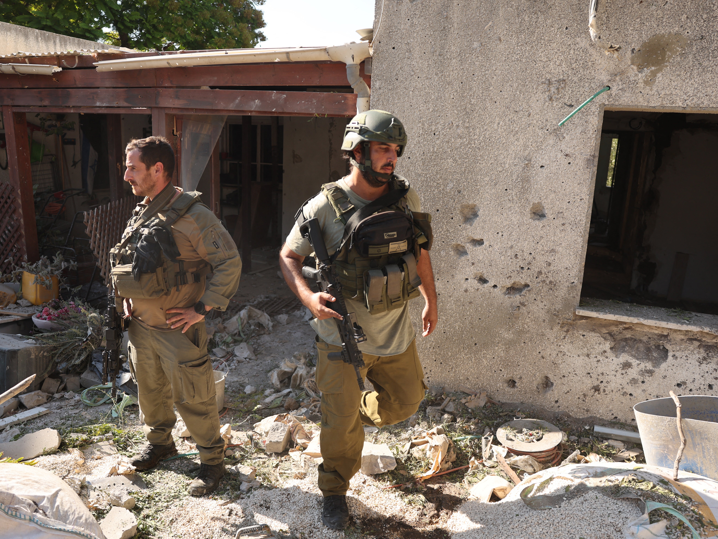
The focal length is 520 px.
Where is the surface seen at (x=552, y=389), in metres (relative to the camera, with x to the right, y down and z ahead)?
(1.21, 0.75, 3.26)

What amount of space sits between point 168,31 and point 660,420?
16527 millimetres

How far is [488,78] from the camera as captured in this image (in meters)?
3.09

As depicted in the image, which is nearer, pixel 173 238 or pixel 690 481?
pixel 690 481

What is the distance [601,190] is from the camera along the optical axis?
9.93 m

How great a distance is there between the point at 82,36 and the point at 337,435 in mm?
14873

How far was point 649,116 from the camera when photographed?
284 inches

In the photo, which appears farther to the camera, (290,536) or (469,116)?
(469,116)

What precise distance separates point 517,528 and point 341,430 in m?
0.83

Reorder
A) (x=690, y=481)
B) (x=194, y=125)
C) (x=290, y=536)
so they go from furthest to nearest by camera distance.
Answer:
1. (x=194, y=125)
2. (x=290, y=536)
3. (x=690, y=481)

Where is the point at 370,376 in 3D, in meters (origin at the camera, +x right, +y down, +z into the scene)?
(0.06, 0.53, 2.58)

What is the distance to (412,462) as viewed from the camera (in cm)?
295

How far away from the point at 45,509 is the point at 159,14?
1615cm

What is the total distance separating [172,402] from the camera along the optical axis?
2.81 m

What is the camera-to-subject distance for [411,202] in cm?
251

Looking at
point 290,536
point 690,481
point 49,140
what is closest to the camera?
point 690,481

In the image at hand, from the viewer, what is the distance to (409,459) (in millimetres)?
2966

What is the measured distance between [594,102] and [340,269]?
178cm

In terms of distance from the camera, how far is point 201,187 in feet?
26.1

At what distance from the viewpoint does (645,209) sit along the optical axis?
7182mm

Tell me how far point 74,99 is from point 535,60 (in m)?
4.46

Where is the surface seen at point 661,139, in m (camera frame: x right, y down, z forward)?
(4.08, -1.75, 7.04)
